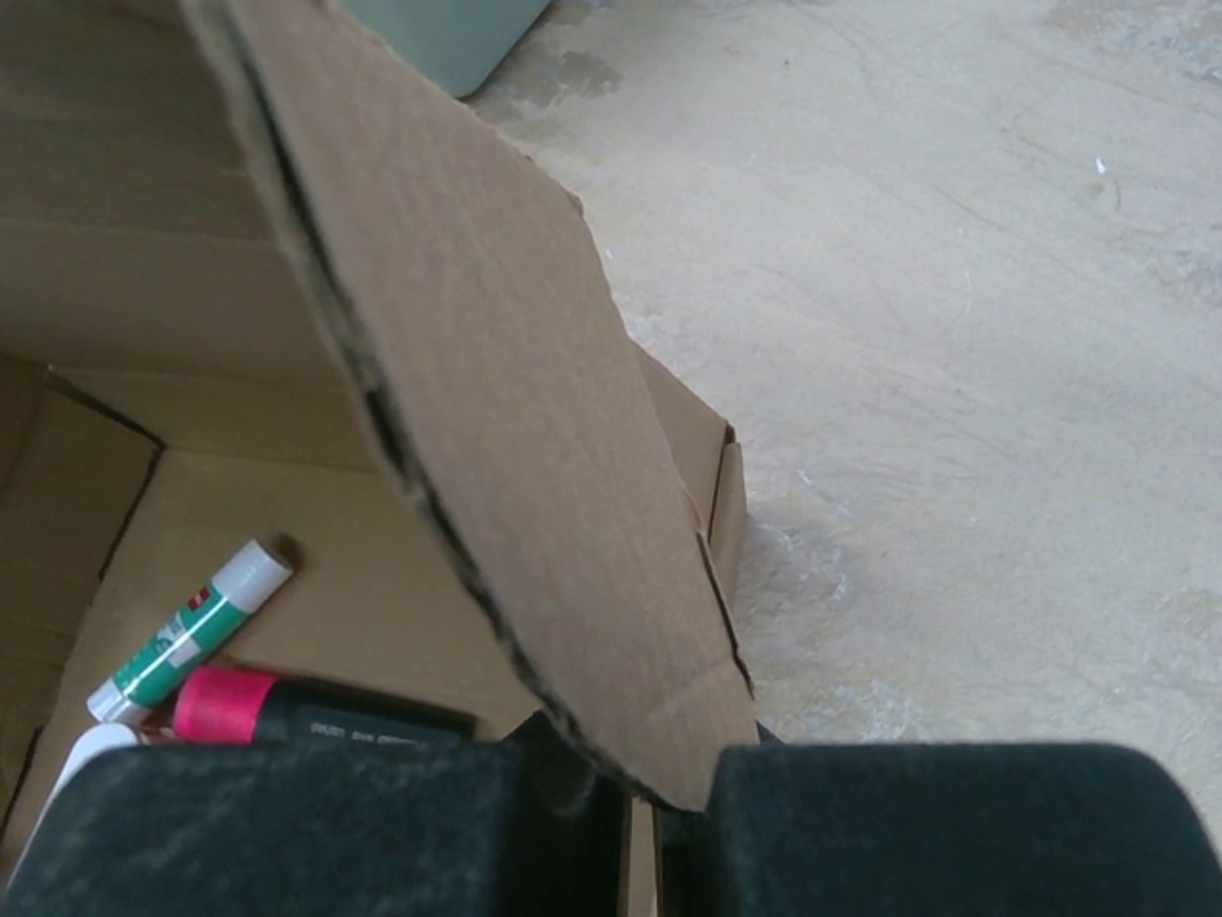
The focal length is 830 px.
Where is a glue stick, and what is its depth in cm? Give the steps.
Position in the image: (247, 581)
Opposite edges: (103, 721), (274, 554)
Size in pixels = √((274 - 103)² + (721 - 554)²) = 239 px
Real size ≈ 8.1 cm
Depth = focal length × real size / size in pixels = 830 × 8.1 / 239 = 28.1 cm
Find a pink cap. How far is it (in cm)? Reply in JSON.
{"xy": [218, 702], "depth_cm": 28.8}
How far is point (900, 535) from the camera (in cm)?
29.4
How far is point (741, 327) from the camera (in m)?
0.335
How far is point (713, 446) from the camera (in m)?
0.253
